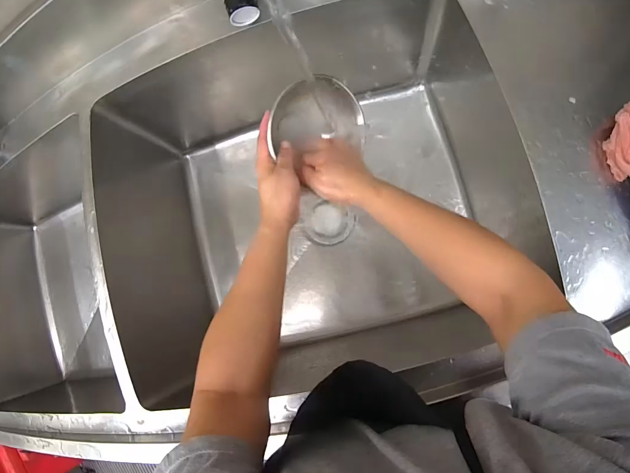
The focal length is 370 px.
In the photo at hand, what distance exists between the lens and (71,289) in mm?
913

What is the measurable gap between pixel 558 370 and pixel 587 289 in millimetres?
276

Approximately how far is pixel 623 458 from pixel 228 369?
0.318 meters

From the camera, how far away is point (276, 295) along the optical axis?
391mm

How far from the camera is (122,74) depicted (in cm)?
51.2

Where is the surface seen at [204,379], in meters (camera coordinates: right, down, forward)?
(-0.107, 0.135, 0.324)

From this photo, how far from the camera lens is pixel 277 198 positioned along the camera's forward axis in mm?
425

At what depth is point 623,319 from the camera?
360 mm

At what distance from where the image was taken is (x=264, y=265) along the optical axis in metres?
0.390

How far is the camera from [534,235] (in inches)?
17.63

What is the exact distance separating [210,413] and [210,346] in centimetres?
6.9

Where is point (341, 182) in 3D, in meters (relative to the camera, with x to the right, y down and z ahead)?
(0.030, -0.063, 0.427)

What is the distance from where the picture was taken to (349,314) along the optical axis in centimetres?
79.9

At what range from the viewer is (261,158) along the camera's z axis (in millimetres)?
445

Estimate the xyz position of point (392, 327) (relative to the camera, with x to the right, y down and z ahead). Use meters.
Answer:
(0.172, 0.204, 0.800)
